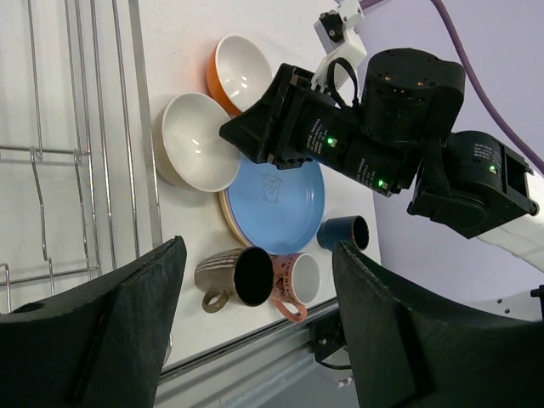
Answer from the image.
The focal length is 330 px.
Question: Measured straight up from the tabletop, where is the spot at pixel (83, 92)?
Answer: 0.0 cm

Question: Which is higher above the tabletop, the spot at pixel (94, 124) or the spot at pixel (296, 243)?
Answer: the spot at pixel (296, 243)

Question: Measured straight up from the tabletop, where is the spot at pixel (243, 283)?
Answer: 5.3 cm

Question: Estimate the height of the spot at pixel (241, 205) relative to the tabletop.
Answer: 1.7 cm

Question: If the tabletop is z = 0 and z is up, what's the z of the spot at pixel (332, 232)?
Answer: 3.6 cm

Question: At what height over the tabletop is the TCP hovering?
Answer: 25.1 cm

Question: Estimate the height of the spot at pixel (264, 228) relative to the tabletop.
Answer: 1.9 cm

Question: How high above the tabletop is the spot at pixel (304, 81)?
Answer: 19.1 cm

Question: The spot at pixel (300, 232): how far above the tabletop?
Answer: 3.3 cm

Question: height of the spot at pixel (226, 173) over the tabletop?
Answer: 4.9 cm

